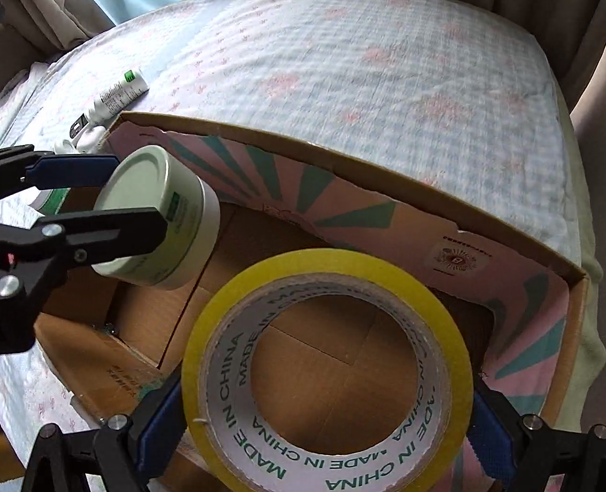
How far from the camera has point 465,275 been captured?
0.466ft

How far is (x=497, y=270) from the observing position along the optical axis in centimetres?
12.1

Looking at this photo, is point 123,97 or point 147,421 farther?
point 123,97

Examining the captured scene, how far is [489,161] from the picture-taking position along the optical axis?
216 millimetres

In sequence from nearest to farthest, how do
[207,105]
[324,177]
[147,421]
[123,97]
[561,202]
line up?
1. [147,421]
2. [324,177]
3. [561,202]
4. [207,105]
5. [123,97]

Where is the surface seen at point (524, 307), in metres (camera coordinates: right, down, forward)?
(0.124, 0.031, 0.124)

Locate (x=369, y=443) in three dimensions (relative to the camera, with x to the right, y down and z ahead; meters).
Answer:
(0.044, 0.132, 0.158)

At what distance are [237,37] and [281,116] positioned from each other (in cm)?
22.8

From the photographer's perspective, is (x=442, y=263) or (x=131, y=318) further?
(x=131, y=318)

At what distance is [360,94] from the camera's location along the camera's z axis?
26.4cm

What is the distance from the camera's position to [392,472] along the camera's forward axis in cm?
7.2

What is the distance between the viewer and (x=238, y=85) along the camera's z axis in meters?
0.303

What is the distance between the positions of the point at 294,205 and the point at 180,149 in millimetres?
90

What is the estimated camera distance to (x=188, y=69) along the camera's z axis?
346mm

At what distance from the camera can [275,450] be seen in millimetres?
97

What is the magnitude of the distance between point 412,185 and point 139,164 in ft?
0.441

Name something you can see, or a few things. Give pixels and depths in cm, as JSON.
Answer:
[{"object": "tape roll", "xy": [327, 353], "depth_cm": 18.7}]

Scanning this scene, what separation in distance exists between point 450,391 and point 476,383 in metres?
0.018
